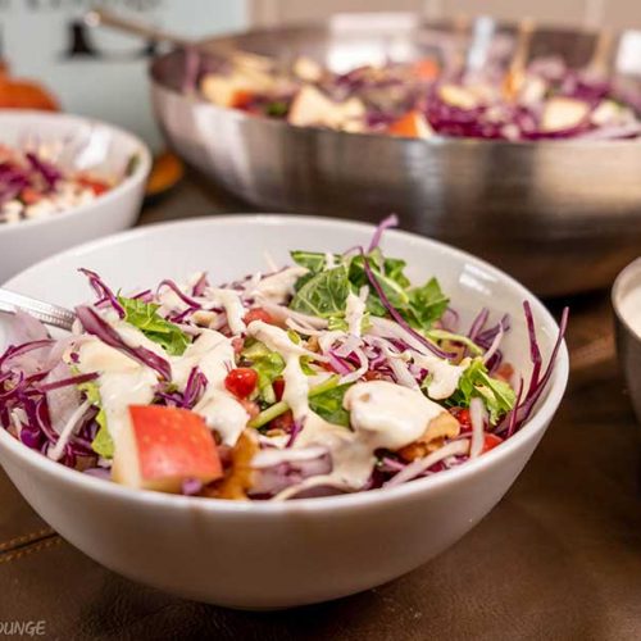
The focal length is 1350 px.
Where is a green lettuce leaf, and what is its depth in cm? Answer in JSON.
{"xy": [390, 280], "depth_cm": 46.9}
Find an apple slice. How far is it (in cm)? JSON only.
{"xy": [164, 450], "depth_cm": 35.7}
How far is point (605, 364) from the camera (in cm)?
53.5
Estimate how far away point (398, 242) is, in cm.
49.8
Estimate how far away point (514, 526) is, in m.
0.44
